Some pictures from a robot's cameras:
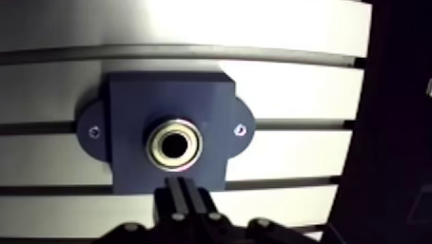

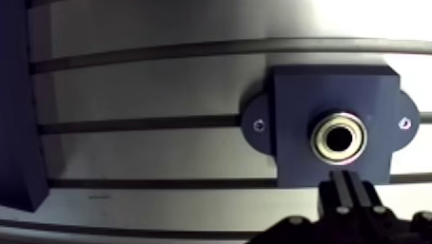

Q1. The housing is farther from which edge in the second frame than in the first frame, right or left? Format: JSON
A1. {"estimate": "left"}

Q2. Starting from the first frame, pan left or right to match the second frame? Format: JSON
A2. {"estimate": "left"}

